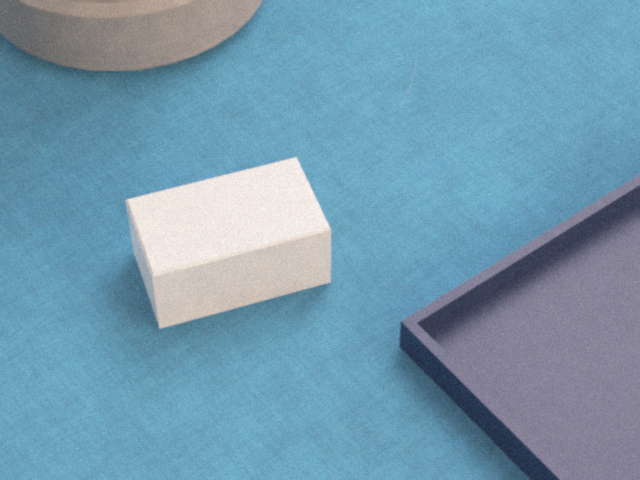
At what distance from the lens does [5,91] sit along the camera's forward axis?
1.769 ft

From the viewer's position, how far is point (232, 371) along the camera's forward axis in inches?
17.66

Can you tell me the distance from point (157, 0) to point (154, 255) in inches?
4.93

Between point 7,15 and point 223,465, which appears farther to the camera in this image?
point 7,15

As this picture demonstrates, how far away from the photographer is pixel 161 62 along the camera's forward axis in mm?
542

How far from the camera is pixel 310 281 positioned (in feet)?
1.537

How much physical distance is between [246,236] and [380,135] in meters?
0.095

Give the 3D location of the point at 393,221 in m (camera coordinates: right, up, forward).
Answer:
(0.027, 0.007, 0.493)

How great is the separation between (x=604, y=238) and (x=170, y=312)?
15.5cm

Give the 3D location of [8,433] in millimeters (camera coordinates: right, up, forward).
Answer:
(-99, -62, 433)

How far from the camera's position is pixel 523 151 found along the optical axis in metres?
0.516

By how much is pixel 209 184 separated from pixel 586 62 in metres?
0.176

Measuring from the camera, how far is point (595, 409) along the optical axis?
1.425ft

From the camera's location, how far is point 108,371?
44.9 cm

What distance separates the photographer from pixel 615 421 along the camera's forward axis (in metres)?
0.431

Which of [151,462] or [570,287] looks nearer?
[151,462]

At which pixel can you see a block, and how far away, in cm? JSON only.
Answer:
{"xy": [229, 241], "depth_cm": 44.8}

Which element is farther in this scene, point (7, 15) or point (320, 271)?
point (7, 15)
